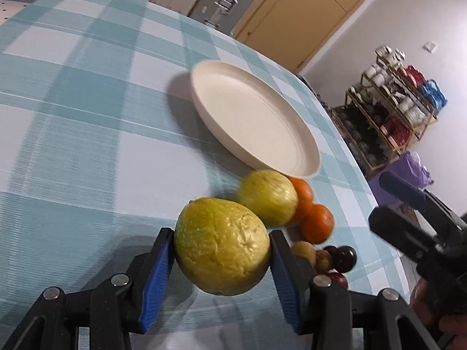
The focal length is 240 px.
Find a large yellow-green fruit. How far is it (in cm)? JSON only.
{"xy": [222, 243], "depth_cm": 10.2}
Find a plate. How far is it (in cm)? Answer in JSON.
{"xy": [246, 114], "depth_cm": 29.7}
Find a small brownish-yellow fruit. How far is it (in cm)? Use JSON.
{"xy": [302, 248], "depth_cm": 18.4}
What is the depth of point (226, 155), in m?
0.234
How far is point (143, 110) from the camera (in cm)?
20.6
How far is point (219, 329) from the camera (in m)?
0.129
